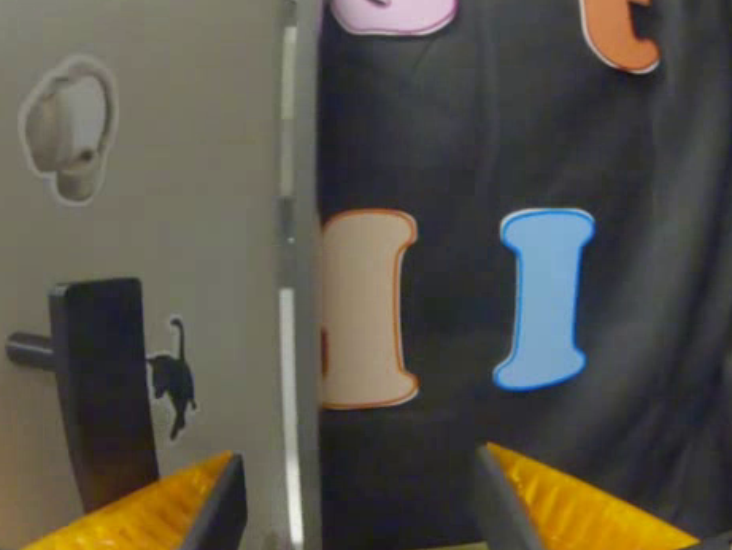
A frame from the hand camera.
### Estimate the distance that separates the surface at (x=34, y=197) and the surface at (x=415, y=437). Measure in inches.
approximately 28.1 in

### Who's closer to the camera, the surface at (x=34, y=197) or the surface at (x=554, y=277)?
the surface at (x=34, y=197)

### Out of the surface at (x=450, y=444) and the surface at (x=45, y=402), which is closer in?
the surface at (x=45, y=402)

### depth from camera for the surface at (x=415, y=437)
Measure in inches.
approximately 29.3 in

